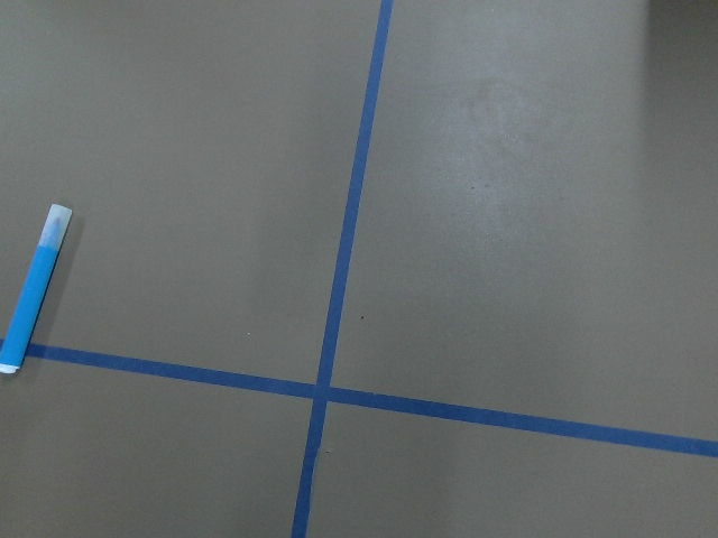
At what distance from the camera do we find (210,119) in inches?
17.19

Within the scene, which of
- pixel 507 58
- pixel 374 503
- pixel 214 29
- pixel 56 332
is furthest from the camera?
pixel 214 29

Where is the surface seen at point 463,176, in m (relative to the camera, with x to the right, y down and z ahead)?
(0.082, -0.071, 0.404)

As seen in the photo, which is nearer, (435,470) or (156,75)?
(435,470)

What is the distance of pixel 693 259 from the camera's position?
14.64 inches

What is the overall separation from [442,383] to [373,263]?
0.101 m

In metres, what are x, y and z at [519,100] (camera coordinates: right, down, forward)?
(0.130, -0.135, 0.417)

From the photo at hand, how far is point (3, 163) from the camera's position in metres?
0.443

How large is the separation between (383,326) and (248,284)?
10.8 cm

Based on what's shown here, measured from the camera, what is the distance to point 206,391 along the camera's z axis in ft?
1.233

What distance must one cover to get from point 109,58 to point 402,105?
0.877 feet

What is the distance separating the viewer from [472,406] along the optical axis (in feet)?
1.174

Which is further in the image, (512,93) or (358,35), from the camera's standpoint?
(358,35)

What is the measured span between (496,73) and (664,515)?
0.343 meters

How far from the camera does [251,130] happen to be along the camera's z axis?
430 mm

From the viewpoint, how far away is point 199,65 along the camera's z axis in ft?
1.483

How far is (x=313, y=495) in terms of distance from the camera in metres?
0.351

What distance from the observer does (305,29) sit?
453 mm

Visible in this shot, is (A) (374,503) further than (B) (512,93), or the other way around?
(B) (512,93)

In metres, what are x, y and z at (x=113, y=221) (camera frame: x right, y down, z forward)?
(-0.198, -0.037, 0.418)

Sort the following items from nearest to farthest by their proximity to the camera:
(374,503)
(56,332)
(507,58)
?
(374,503) → (56,332) → (507,58)

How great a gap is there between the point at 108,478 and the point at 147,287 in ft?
0.456

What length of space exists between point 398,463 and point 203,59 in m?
0.369
